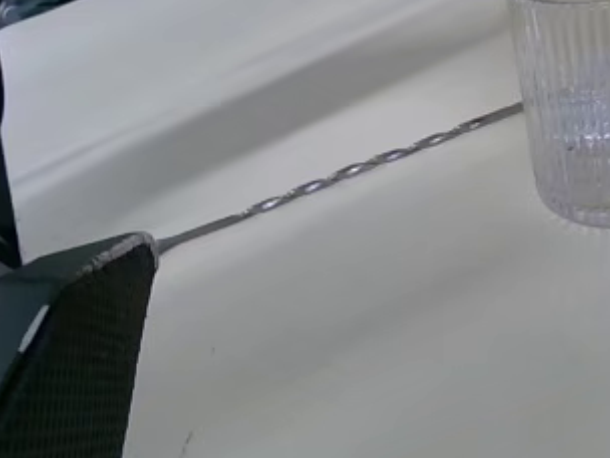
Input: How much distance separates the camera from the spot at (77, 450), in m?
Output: About 0.078 m.
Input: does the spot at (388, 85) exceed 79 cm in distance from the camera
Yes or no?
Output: No.
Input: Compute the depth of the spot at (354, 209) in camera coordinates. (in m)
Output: I'd say 0.347 m.
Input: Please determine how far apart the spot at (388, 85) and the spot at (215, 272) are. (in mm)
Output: They're about 155 mm apart.
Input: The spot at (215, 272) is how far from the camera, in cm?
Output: Roughly 34.0 cm.
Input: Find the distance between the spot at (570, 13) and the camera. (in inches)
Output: Looks like 9.7 in.
